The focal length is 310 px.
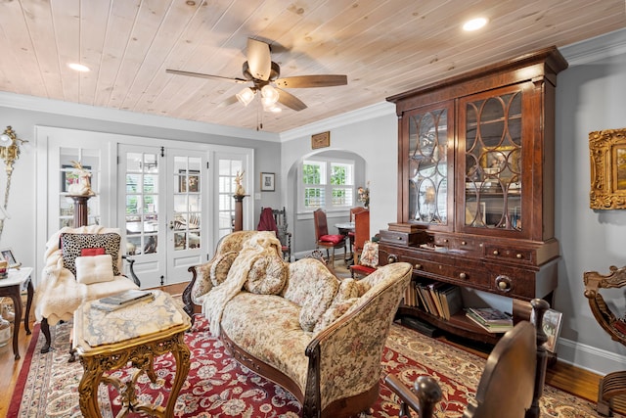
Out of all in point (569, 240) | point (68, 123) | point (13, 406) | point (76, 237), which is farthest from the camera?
point (68, 123)

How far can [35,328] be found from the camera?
309cm

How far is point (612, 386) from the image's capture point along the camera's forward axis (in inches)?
74.2

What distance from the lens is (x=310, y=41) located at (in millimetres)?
2199

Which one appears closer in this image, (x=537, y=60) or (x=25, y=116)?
(x=537, y=60)

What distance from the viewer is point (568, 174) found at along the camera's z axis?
239 cm

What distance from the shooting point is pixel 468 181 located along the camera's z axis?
266cm

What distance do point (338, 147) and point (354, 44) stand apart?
7.37 ft

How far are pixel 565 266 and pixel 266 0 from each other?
285 centimetres

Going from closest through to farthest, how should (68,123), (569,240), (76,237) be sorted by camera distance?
(569,240), (76,237), (68,123)

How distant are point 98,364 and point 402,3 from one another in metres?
2.54

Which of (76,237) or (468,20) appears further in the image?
(76,237)

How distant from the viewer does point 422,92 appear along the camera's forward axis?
2.91 metres

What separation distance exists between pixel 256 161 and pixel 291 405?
4158mm

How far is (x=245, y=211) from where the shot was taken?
5.37 meters

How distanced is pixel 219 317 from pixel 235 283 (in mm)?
354

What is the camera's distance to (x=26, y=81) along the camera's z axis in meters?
3.05

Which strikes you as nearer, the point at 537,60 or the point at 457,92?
the point at 537,60

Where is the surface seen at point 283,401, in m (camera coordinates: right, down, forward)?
(-0.19, 1.26, 2.01)

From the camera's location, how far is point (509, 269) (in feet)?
7.52

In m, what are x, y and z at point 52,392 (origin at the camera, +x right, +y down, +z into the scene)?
(-1.75, 1.23, 2.08)

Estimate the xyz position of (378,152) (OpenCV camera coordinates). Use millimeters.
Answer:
(822, -717, 3904)

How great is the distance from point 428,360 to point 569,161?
1911 millimetres
